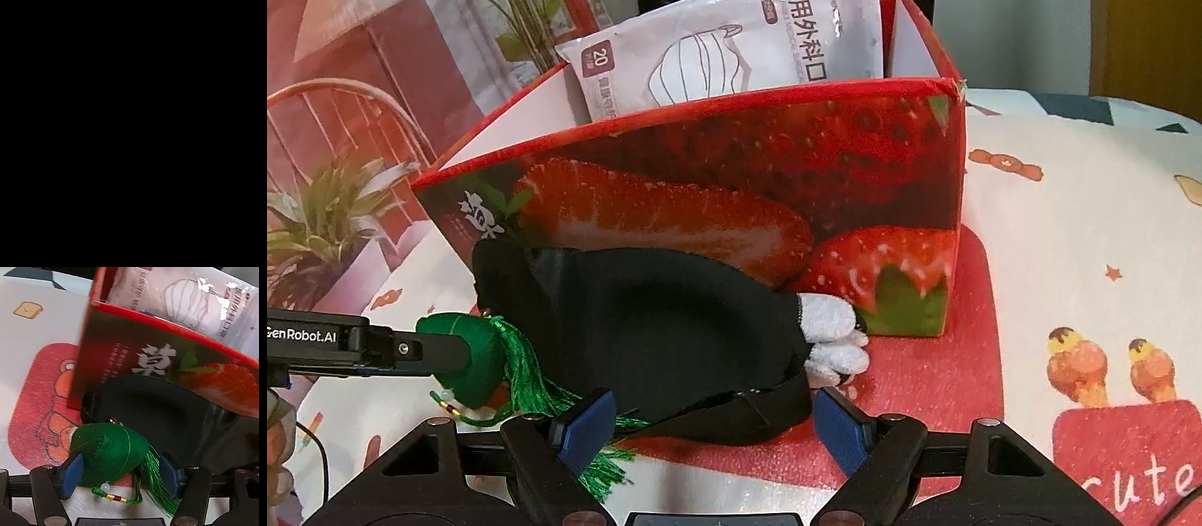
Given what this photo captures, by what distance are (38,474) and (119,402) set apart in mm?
109

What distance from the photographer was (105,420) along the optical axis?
19.2cm

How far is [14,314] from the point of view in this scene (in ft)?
0.938

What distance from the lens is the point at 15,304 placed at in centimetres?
30.0

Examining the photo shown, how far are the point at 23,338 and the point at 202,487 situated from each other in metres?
0.276

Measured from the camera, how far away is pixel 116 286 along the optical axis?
28.5cm

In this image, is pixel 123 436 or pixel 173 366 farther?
pixel 173 366

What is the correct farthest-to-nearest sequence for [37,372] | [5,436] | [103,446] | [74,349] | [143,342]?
[74,349] > [37,372] > [5,436] > [143,342] > [103,446]

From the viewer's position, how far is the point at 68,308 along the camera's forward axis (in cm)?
33.3

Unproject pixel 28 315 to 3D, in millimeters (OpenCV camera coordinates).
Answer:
(-150, -123, 294)

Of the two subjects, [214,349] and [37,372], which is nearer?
[214,349]

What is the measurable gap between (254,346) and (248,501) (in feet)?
1.142

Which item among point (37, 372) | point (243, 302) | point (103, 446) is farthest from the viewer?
point (243, 302)

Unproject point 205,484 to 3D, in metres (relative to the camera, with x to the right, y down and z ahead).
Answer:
(0.032, 0.036, 0.083)

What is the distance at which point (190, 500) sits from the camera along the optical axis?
2.76 inches

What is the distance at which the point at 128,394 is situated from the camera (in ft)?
0.605

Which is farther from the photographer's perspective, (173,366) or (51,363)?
(51,363)

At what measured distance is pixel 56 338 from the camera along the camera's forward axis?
11.19 inches

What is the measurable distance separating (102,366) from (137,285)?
0.164 metres

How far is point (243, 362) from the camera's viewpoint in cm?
17.0

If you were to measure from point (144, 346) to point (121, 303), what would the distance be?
163mm

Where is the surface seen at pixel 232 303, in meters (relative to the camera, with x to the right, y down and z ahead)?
(0.172, -0.156, 0.320)

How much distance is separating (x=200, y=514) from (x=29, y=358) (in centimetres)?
25.0
